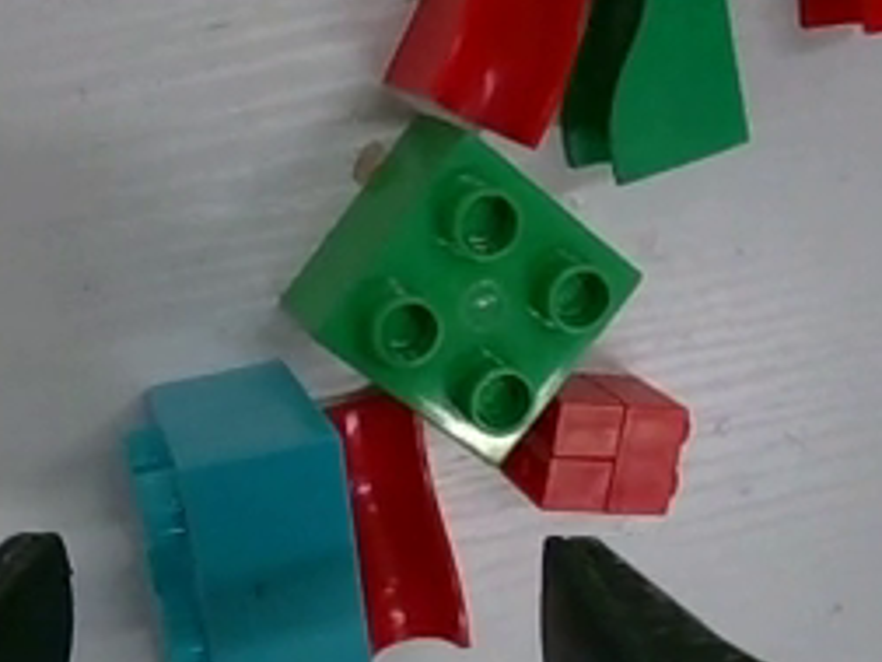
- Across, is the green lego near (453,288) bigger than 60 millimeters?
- No.
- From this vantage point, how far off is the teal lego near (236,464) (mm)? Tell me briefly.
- 157 millimeters, roughly.
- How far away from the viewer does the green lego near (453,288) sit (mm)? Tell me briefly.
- It's roughly 168 millimeters from the lens.
